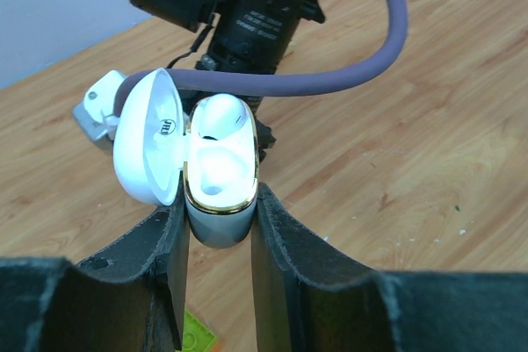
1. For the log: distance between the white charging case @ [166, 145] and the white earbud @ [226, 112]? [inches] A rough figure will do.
approximately 1 in
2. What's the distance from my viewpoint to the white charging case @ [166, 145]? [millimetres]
approximately 111 mm
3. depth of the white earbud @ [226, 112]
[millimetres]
approximately 125 mm
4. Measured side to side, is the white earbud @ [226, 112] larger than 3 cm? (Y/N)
N
